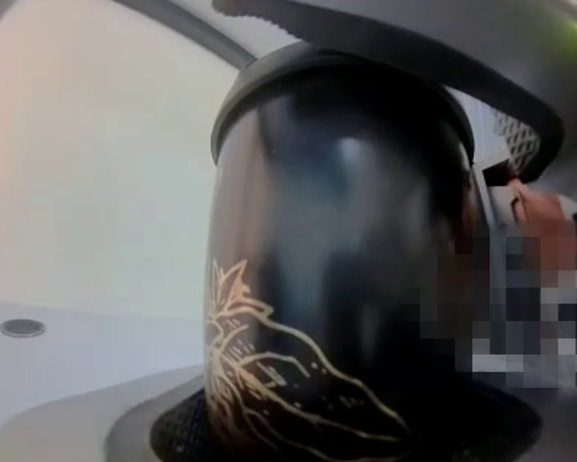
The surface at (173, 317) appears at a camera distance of 0.75 m.
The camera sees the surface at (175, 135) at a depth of 0.79 m.
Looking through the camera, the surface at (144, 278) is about 0.70 m away.
